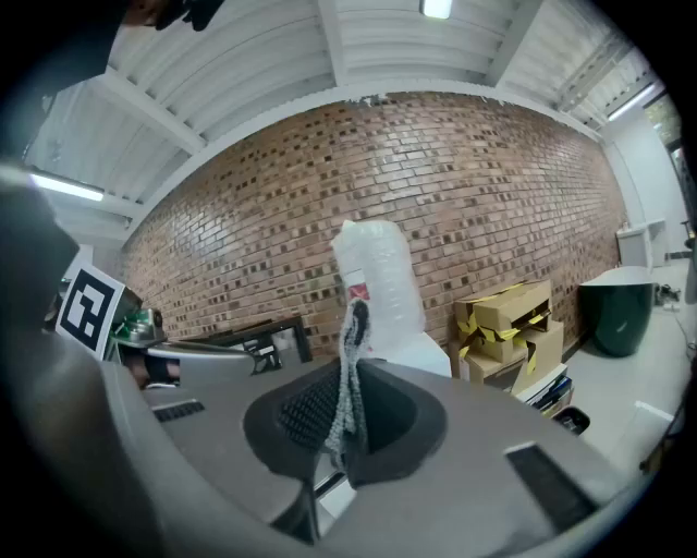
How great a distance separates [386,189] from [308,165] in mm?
492

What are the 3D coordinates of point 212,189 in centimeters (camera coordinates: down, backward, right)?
(-67.0, -95.7, -104.8)

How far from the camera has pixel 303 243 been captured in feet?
2.819

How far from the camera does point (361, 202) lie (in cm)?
83.5

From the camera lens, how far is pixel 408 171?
0.814 meters

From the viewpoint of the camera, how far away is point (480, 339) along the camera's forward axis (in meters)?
0.553

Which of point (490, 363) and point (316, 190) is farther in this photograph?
point (316, 190)

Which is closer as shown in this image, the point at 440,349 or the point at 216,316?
the point at 440,349

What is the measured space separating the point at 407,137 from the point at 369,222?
825 mm

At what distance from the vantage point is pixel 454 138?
31.07 inches

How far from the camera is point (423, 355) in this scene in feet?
1.498

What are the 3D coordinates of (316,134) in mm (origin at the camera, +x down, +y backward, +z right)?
(-939, -879, -219)

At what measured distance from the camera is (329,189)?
855 mm

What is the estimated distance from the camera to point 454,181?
2.582ft

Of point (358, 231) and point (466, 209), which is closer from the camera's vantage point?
point (358, 231)

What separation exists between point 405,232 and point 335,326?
60.5 centimetres

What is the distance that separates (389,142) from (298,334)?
3.876 ft
